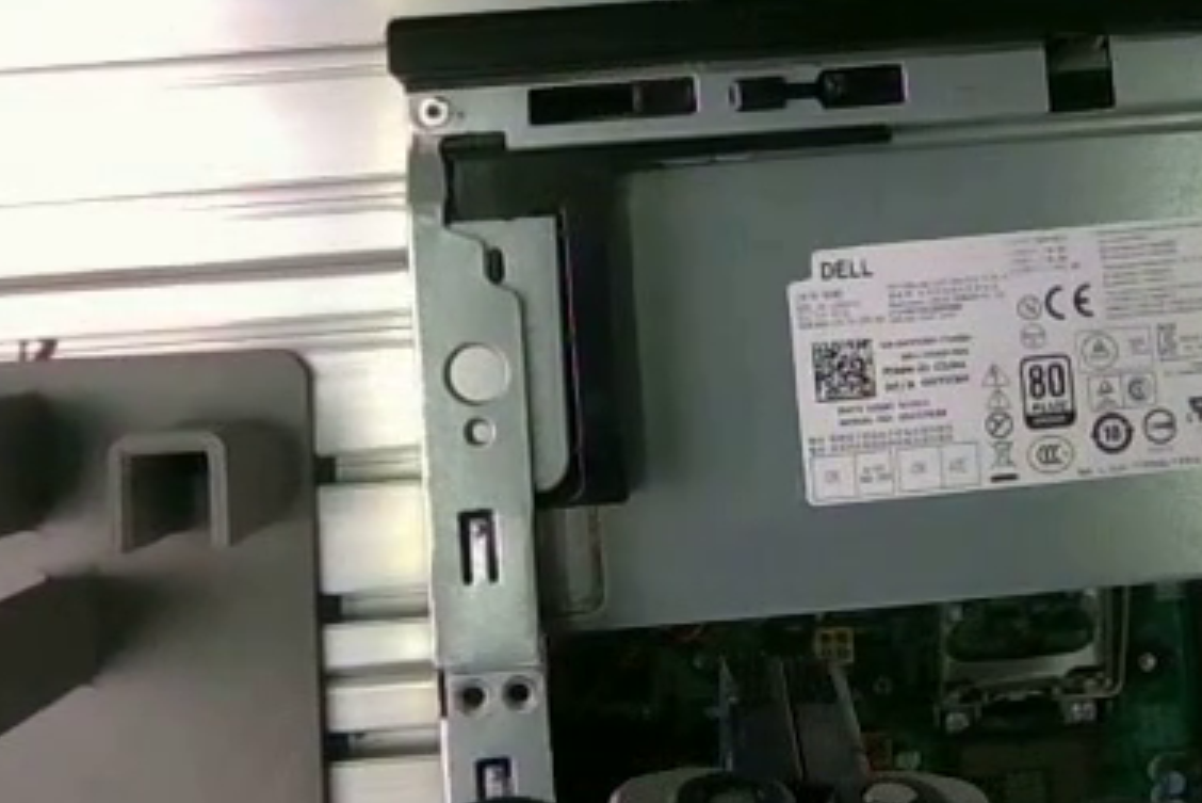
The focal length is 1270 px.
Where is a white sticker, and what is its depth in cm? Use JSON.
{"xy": [1030, 356], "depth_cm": 21.3}
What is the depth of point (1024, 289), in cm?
21.3
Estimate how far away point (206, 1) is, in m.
0.37
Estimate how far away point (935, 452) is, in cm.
21.2
